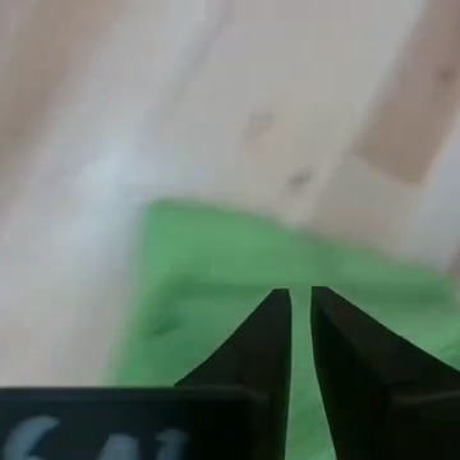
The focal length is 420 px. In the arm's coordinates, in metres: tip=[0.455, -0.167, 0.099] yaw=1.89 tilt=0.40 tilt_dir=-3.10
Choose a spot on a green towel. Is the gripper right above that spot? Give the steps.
Green towel: at (220, 254)
Spot straight below the gripper: (258, 281)
Offset right in the image ≈ -0.019 m
Offset up in the image ≈ 0.014 m
Image right, in the arm's axes = (cos(yaw), sin(yaw)) = (cos(1.89), sin(1.89)) = (-0.314, 0.949)
Image up, in the arm's axes = (-sin(yaw), cos(yaw)) = (-0.949, -0.314)
Move = offset right * image right + offset up * image up = -0.019 * (-0.314, 0.949) + 0.014 * (-0.949, -0.314) = (-0.007, -0.022) m
Target = tip + move = (0.455, -0.167) + (-0.007, -0.022) = (0.448, -0.189) m
Length of the move = sqrt((-0.007)^2 + (-0.022)^2) = 0.023 m
Lined up (within 0.02 m)? 0.023 >= 0.02, so no
